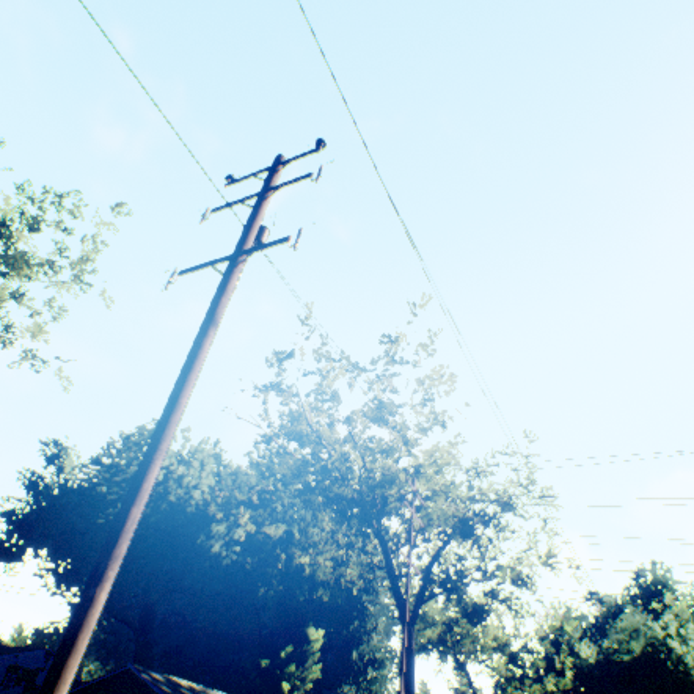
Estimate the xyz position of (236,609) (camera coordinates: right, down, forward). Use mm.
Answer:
(-11773, 28422, 50887)

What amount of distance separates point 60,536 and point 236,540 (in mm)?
19387

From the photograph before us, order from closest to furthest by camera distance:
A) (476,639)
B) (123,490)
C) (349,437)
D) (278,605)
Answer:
(349,437)
(476,639)
(278,605)
(123,490)

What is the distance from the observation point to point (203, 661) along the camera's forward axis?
5160cm

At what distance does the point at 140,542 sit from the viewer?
176 feet

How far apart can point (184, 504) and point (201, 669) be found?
60.7ft

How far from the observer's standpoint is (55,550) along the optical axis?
5409 cm

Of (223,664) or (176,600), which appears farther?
(176,600)

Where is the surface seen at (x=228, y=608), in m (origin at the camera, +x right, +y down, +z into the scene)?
(-11.67, 26.17, 47.15)

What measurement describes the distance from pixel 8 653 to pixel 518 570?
5275 centimetres

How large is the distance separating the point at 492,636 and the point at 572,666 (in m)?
14.7

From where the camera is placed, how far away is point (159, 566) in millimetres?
55148

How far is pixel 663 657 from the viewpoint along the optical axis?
4725 centimetres

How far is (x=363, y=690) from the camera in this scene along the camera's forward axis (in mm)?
57801

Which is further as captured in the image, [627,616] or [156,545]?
[156,545]

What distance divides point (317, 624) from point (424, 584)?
31.0 m

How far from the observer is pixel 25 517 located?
58410 millimetres

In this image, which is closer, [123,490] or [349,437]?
[349,437]

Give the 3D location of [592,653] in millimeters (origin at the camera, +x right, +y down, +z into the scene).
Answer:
(27820, 35333, 53569)

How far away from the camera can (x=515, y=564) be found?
111 ft

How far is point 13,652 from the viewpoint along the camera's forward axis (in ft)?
167

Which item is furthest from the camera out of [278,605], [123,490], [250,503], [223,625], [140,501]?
[250,503]

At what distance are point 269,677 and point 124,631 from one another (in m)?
29.1
